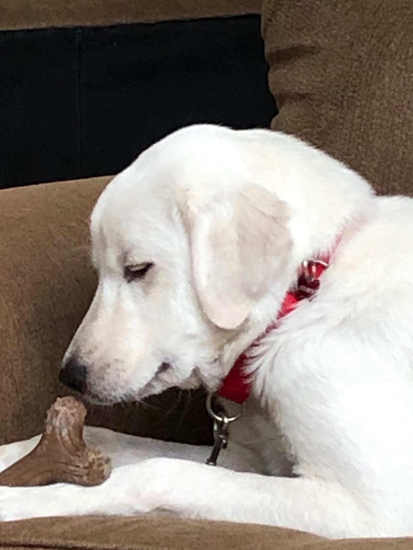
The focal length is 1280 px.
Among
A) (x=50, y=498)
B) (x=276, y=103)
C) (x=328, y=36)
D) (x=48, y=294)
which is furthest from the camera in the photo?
(x=276, y=103)

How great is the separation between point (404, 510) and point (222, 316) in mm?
327

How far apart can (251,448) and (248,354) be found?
0.65 feet

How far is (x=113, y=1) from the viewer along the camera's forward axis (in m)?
2.70

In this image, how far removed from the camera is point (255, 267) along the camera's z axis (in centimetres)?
158

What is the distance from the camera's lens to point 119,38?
273 cm

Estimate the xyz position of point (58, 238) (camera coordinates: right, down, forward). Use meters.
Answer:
(-0.21, -0.05, 1.84)

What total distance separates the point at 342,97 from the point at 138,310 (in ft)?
1.90

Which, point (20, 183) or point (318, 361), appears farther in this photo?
point (20, 183)

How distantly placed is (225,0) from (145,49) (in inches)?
8.9

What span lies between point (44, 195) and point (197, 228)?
0.45 meters

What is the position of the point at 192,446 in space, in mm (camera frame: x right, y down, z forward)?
(-20, 252, 1867)

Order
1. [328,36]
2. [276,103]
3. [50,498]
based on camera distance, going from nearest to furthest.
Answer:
1. [50,498]
2. [328,36]
3. [276,103]

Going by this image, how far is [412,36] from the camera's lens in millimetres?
2001

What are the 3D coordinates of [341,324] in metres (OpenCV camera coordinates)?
(0.17, 0.06, 1.63)

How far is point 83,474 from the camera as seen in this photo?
1.53m

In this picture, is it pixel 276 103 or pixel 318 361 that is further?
pixel 276 103

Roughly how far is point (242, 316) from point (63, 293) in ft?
1.05

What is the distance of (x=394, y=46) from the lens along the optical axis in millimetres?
2009

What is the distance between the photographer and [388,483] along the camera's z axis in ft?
5.11

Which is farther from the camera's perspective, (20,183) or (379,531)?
(20,183)

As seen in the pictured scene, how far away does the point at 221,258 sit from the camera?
1.58 m

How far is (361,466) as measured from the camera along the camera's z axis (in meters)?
1.55
